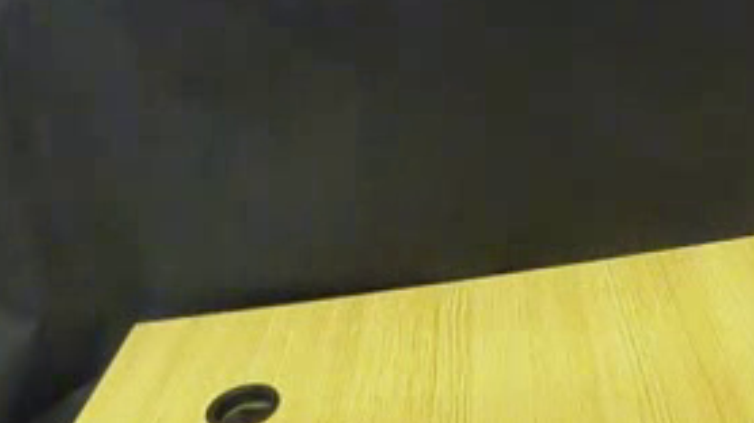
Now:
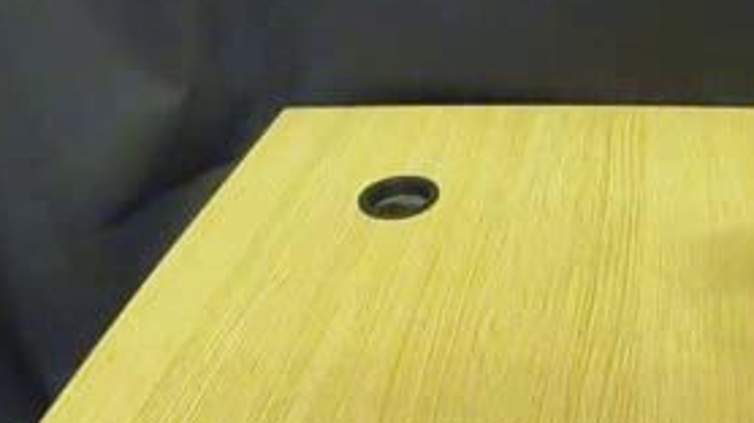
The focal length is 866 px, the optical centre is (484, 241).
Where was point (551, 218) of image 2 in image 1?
[384, 412]
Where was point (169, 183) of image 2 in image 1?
[35, 404]
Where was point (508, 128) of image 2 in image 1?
[342, 323]
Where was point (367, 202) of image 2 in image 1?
[215, 413]
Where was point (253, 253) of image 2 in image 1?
out of view
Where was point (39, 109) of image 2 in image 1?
out of view
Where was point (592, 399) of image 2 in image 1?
out of view
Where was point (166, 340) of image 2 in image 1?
out of view
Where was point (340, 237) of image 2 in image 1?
out of view
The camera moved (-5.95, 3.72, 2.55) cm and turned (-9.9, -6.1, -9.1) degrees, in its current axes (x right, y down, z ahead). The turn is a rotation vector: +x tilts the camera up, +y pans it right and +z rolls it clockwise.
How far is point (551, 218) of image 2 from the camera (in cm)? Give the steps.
Match in image 1: (384, 412)
Lens distortion: too large to triangulate
Depth ≈ 56.4 cm
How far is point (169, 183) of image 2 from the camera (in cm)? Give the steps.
Match in image 1: (35, 404)
Lens distortion: too large to triangulate
Depth ≈ 68.2 cm
